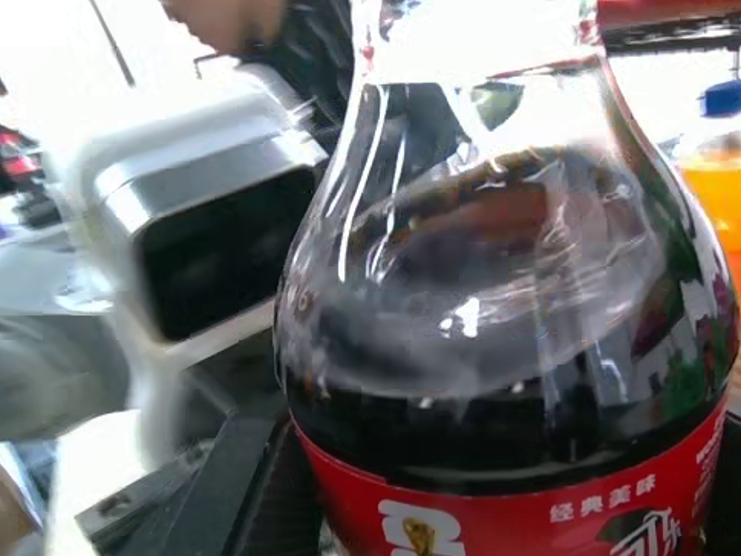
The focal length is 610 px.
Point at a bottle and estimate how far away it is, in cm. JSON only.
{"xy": [522, 386], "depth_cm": 5.8}
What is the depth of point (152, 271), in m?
0.11
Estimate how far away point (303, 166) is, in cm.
11.8
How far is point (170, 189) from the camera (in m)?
0.10
